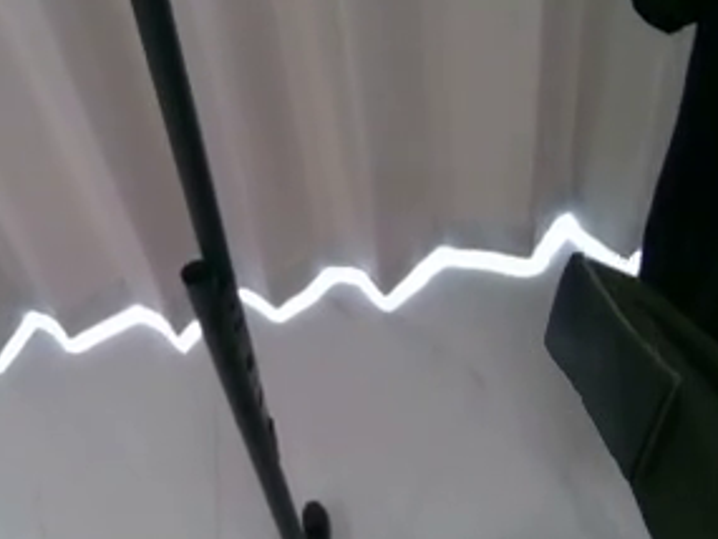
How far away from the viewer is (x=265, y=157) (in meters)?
1.335

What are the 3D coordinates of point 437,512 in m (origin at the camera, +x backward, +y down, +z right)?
(-1.264, 0.363, 0.111)

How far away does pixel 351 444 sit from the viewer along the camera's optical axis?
134.1cm

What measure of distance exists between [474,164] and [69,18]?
0.692 metres

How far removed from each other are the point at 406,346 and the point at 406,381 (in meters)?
0.070

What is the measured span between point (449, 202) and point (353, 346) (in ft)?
0.970

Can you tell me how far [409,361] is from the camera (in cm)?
143.6

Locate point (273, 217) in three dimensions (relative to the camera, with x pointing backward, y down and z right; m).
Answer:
(-1.440, -0.090, -0.153)

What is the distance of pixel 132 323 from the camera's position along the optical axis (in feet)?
4.934

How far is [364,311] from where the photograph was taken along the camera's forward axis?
1504 mm

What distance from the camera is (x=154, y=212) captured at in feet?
4.408

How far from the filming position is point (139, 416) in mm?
1384

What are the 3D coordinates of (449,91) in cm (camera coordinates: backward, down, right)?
(-128.5, -26.3, 12.5)

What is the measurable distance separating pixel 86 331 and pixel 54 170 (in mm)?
361

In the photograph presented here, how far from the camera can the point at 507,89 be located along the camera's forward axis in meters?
1.308

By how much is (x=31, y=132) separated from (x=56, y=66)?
144 mm

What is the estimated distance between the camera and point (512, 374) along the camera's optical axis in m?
1.409

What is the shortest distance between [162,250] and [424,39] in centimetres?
55.1
